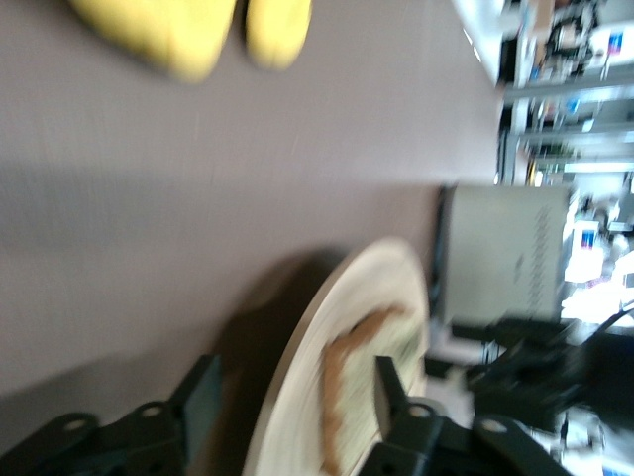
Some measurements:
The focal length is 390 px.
### Tell which is farther away: the surface at (x=377, y=418) or the surface at (x=530, y=427).
the surface at (x=530, y=427)

